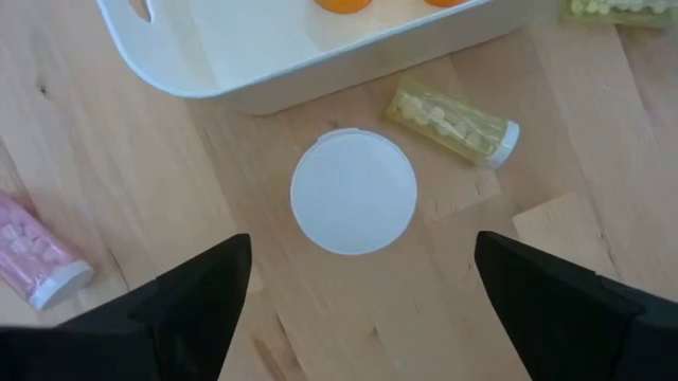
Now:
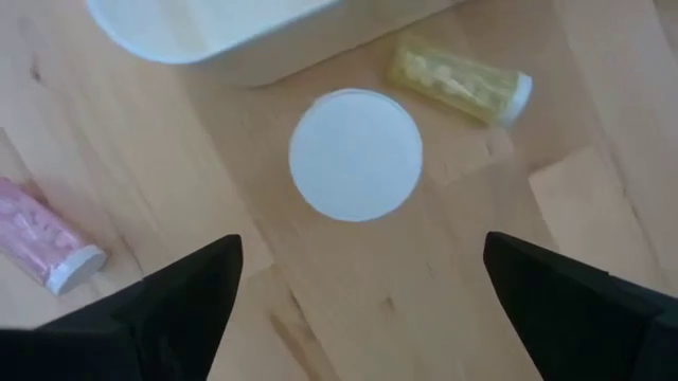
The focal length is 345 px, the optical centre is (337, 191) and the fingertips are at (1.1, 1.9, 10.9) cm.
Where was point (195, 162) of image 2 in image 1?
[192, 183]
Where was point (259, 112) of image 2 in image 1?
[260, 139]
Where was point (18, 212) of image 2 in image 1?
[8, 222]
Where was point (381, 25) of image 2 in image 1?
[383, 68]
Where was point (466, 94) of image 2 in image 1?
[458, 136]
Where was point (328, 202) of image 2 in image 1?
[326, 235]
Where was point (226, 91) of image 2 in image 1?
[230, 118]
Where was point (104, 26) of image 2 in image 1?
[126, 59]
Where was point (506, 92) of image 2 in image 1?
[496, 137]
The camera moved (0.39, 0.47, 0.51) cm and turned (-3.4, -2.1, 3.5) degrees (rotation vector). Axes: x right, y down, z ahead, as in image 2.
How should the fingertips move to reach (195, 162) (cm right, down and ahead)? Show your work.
In image 1: (192, 183)
Lens distortion: small, but the shift is too small to rely on once the turn is undone
Estimated depth ≈ 18.0 cm
Right of the camera = (x - centre x) × depth / focal length = (195 - 337) × 18.0 / 345 = -7.4 cm
Down from the camera = (y - centre y) × depth / focal length = (162 - 191) × 18.0 / 345 = -1.5 cm
From the fingertips = (right, down, depth) - fingertips = (-7.4, -1.5, 18.0) - (1.1, 1.9, 10.9) = (-8.5, -3.4, 7.1) cm
Would the fingertips close on that exact spot? no
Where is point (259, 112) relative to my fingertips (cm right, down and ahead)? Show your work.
In image 1: (260, 139)
Lens distortion: small
Without the rotation = (260, 139) rotated by (3.4, 2.1, -3.5) degrees = (269, 123)
Shift in y = 123 - 112 = 11 px
Pixels from centre = 123 - 191 = -68 px
Depth = (focal length × move down - pixels from centre × move ahead) / shift = (345 × 0.47 - (-68) × 0.51) / 11 = (162.15 - (-34.68)) / 11 = 196.83 / 11 = 17.9 cm
Right of the camera = (x - centre x) × depth / focal length = (259 - 337) × 17.9 / 345 = -4.0 cm
Down from the camera = (y - centre y) × depth / focal length = (112 - 191) × 17.9 / 345 = -4.1 cm
From the fingertips = (right, down, depth) - fingertips = (-4.0, -4.1, 17.9) - (1.1, 1.9, 10.9) = (-5.1, -6.0, 7.0) cm
Would the fingertips close on that exact spot? no
